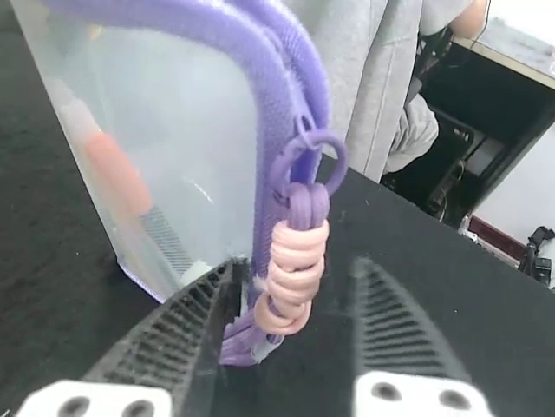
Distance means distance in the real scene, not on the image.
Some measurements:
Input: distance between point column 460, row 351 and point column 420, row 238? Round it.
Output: 10 cm or so.
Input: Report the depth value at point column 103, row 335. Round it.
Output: 23 cm or so.
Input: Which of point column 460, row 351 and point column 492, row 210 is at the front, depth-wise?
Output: Looks like point column 460, row 351.
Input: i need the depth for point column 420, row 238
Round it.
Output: Maybe 36 cm.
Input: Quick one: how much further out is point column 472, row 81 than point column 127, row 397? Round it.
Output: 120 cm behind.
